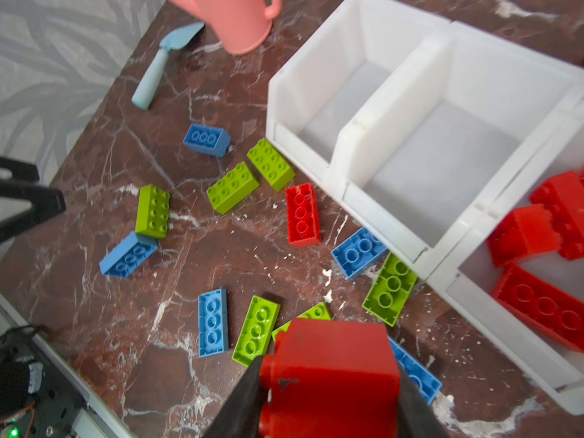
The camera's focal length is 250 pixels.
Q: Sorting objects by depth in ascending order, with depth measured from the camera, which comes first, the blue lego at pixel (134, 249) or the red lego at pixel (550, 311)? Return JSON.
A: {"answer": "the red lego"}
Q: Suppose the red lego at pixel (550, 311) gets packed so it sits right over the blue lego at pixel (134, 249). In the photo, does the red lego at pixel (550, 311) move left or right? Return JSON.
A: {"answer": "left"}
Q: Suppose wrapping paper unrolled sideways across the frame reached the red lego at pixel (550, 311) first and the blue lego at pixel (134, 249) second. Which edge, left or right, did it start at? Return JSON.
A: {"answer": "right"}
